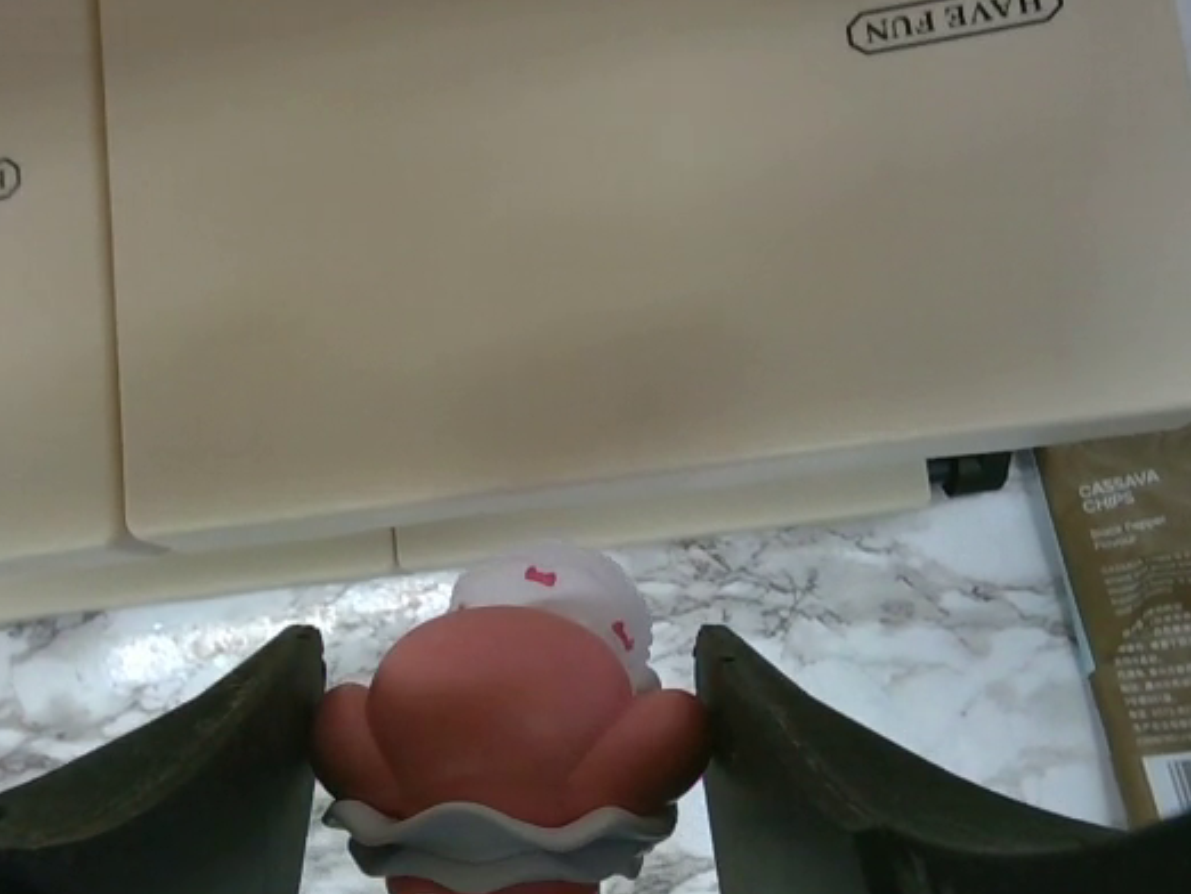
How wide is the red-pink roundish toy located at column 509, row 765, so I know how far to open the claw?
Options: 11 millimeters | 5 millimeters | 45 millimeters | 22 millimeters
=> 45 millimeters
Let me know the depth of the red-pink roundish toy located at column 509, row 765.
Options: 114 millimeters | 60 millimeters
=> 114 millimeters
